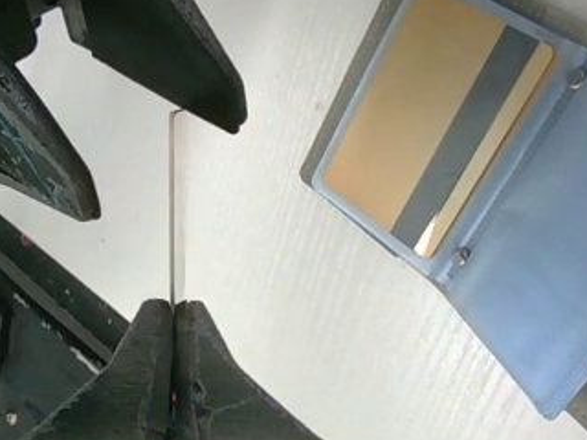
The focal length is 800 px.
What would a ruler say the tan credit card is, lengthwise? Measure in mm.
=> I'd say 84 mm.
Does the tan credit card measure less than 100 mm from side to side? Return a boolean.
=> True
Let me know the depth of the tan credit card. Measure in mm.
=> The camera is 274 mm from the tan credit card.
